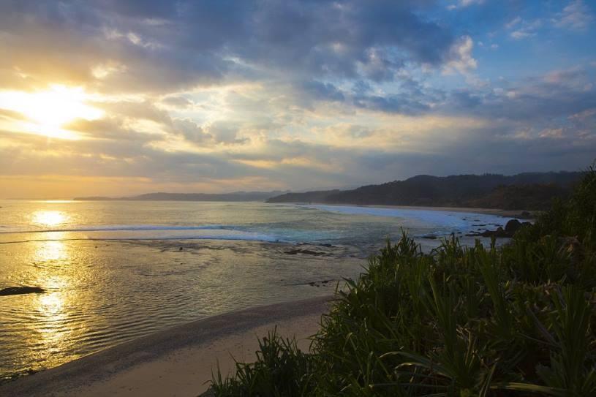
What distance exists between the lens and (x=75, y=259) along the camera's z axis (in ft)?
66.7

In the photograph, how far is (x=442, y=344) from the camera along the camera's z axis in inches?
93.3

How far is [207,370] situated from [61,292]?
8.86 meters

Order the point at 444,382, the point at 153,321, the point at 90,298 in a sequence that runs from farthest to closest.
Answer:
the point at 90,298 → the point at 153,321 → the point at 444,382

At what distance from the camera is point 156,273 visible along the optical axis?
16406mm

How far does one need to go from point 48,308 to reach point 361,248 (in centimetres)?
1907

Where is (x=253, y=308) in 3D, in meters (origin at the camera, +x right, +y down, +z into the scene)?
(-1.26, 3.10, 10.67)

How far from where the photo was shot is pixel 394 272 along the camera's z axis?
3.98 meters

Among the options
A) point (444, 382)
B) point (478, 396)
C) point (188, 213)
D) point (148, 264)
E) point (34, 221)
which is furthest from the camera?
point (188, 213)

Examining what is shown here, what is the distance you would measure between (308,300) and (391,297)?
8.31m

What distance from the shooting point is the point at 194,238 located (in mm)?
32312

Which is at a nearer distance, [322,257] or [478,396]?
[478,396]

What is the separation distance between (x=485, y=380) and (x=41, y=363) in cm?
784

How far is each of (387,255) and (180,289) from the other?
10121 millimetres

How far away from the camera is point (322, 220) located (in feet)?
183

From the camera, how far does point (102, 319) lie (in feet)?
31.7

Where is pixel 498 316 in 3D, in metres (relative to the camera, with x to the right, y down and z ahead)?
(1.15, 0.68, 2.16)

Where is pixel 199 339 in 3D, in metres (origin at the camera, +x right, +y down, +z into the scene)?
(-2.11, 3.02, 8.09)

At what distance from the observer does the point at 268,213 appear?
78438mm

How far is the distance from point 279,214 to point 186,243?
47.0m

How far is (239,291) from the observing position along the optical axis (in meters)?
13.3

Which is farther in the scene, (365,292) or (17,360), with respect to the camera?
(17,360)

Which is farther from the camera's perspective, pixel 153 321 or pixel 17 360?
pixel 153 321
